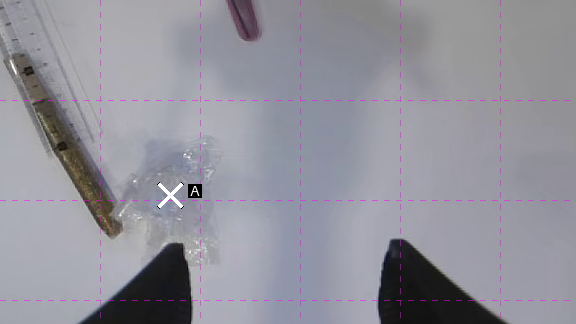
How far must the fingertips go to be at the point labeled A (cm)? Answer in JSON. {"result_cm": 21.9}
